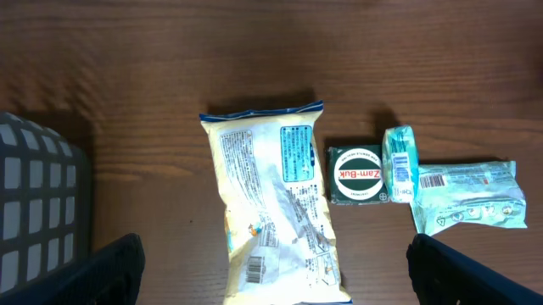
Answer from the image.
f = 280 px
Distance from the fingertips to the grey basket at (44, 164): 240 mm.
Moving straight along its axis, the tool tip reaches the level of the green Zam-Buk box at (355, 172) after 187 mm.
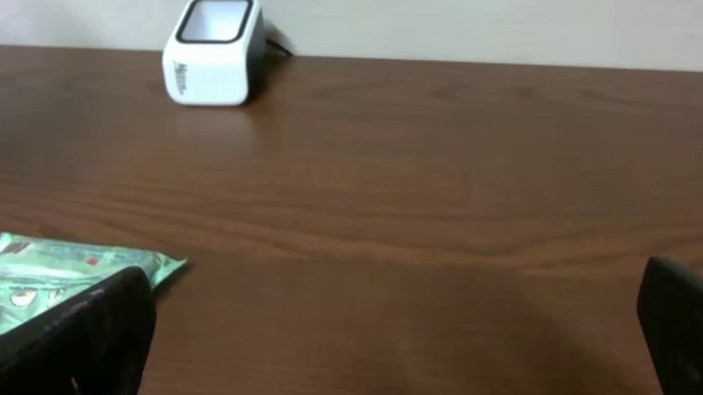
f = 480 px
Distance from the fingertips to the mint-green pouch at (37, 270): 275 mm.
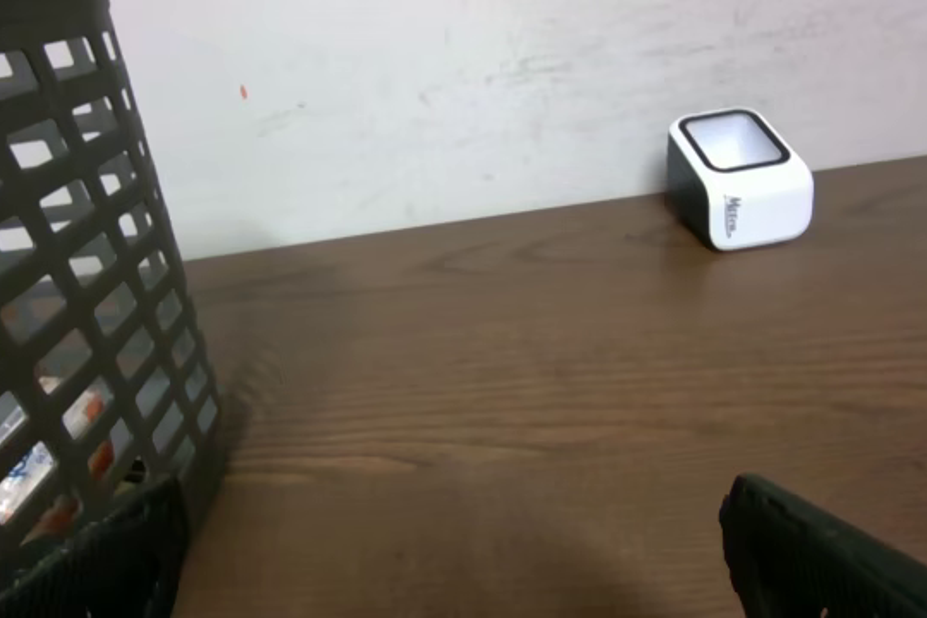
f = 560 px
Distance from the fingertips to the grey basket at (45, 318): 179 mm.
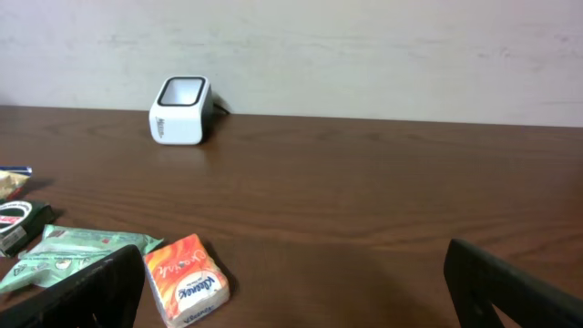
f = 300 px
Distance from the fingertips to the mint-green pouch at (71, 247): 275 mm.
